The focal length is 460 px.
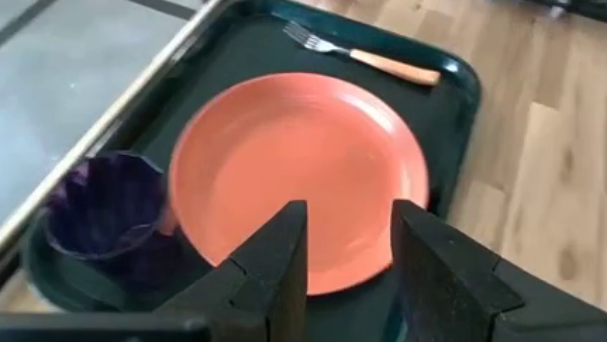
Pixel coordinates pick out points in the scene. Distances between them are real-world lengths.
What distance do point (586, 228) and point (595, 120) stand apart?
0.517ft

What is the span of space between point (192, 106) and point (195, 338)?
520 millimetres

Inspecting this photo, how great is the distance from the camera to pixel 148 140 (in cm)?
50.6

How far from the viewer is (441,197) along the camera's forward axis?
0.468 meters

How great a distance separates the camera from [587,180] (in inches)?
19.57

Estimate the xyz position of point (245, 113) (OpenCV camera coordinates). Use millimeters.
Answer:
(-64, -65, 506)

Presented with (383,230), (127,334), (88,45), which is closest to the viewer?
(127,334)

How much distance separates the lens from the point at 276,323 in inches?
2.53

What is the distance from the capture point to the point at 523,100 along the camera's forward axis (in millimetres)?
558

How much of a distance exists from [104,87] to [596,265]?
5.341 feet

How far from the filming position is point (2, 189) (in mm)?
1431

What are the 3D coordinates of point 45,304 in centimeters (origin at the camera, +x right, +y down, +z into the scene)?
(-22.8, 11.8, 41.3)

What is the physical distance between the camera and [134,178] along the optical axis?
0.377 meters

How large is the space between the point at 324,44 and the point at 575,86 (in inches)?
12.94

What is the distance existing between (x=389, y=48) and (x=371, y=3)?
0.353ft

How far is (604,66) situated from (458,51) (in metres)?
0.198

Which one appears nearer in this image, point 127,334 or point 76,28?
point 127,334

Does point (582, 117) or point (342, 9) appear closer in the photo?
point (582, 117)

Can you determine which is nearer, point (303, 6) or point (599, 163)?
point (599, 163)

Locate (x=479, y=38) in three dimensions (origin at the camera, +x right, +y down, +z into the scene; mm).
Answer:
(245, -184, 617)

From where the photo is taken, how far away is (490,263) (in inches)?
2.88

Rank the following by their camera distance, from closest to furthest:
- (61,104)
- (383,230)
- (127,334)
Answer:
(127,334) < (383,230) < (61,104)

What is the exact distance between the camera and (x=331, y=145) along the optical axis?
0.503 m
